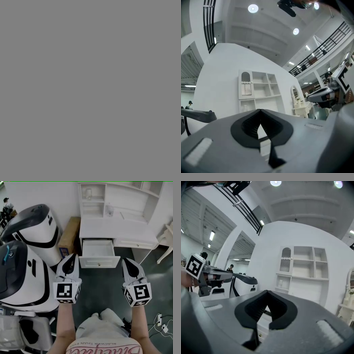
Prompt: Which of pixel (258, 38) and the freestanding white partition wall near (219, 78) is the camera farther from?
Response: Pixel (258, 38)

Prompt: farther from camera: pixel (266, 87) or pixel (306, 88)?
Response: Pixel (306, 88)

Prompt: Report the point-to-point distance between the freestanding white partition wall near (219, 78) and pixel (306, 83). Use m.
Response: 7.86 m

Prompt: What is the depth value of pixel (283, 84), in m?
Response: 1.84 m

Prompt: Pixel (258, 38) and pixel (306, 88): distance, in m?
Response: 7.42 m

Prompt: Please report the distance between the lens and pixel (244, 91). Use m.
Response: 0.84 m

